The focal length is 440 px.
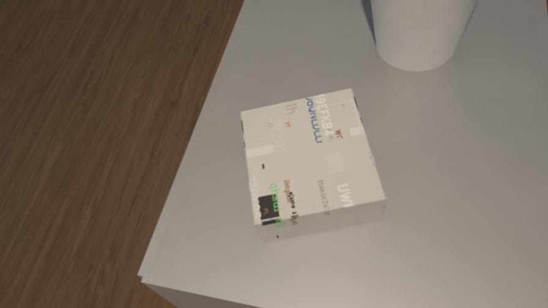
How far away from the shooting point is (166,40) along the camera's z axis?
1.717 meters

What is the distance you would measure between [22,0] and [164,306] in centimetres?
206.6

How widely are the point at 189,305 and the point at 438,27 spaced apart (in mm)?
250

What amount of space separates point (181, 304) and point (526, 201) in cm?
23.2

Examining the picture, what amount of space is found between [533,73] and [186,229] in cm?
26.1

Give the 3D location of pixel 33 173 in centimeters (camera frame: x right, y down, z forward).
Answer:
(-80.2, 6.6, 146.8)

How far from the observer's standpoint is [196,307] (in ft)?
1.008

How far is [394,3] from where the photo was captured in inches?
10.81

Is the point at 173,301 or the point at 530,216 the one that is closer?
the point at 530,216

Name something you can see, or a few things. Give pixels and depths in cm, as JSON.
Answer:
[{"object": "box", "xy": [310, 166], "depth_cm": 26.3}]

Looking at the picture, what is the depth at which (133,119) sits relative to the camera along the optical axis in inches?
60.07

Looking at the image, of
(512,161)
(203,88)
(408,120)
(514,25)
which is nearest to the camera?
(512,161)

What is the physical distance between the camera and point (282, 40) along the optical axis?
36.4 centimetres

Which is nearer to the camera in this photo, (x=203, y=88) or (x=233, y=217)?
(x=233, y=217)

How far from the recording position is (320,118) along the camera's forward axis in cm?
28.1

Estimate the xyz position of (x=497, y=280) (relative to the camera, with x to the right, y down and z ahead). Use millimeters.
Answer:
(122, 69, 240)

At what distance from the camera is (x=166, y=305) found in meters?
0.460

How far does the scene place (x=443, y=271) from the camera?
0.247 meters
